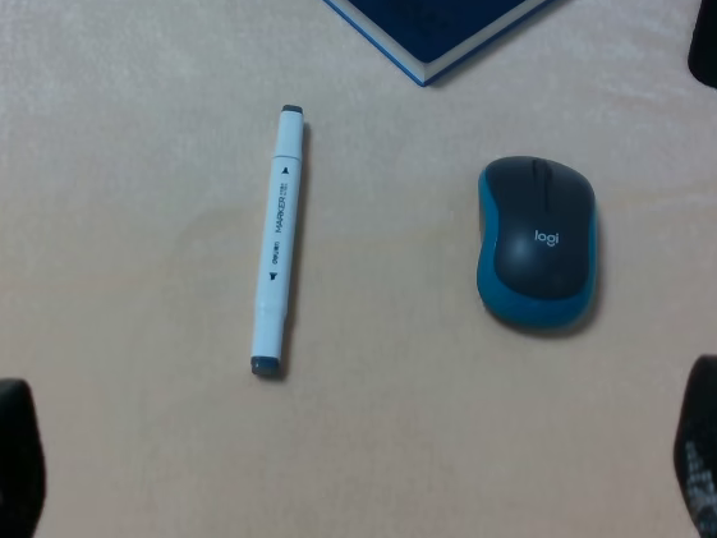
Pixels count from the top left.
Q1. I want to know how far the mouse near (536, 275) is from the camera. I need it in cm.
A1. 35.2 centimeters

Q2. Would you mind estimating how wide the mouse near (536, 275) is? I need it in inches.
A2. 2.1 inches

